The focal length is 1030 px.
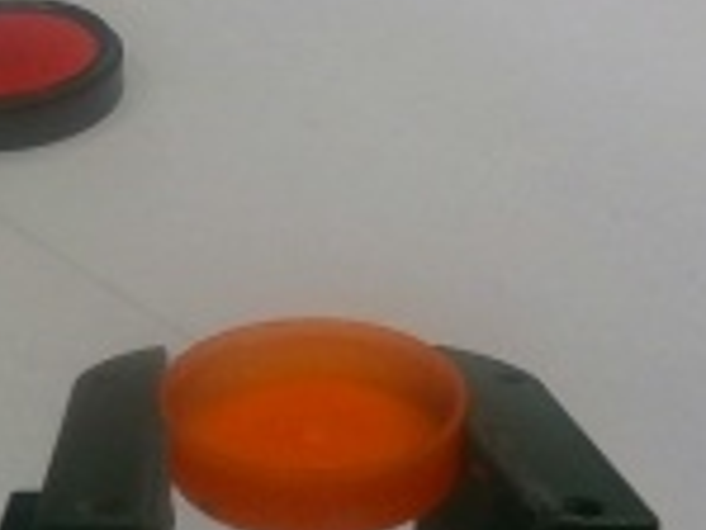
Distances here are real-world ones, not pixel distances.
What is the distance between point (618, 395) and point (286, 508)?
142mm

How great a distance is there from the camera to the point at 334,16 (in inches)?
13.67

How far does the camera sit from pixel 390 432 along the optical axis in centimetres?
9.4

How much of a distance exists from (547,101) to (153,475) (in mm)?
250

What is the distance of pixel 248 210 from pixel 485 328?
0.221 ft

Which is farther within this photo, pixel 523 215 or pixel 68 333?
pixel 523 215

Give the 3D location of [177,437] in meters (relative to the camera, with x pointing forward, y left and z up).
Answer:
(0.089, 0.016, -0.015)

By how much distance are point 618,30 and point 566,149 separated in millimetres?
77

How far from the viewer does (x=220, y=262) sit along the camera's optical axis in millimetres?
239

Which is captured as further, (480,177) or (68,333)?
(480,177)

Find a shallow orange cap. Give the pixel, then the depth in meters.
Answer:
(319,432), 0.094 meters

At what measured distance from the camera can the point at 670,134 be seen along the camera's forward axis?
0.299 meters

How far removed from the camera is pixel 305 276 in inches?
9.34

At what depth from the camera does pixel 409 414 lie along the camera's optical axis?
0.096 metres

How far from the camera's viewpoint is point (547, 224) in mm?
261

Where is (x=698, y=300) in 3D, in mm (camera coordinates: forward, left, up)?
(242, -76, -9)

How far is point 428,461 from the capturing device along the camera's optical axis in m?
0.088

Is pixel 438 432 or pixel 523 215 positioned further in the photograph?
pixel 523 215
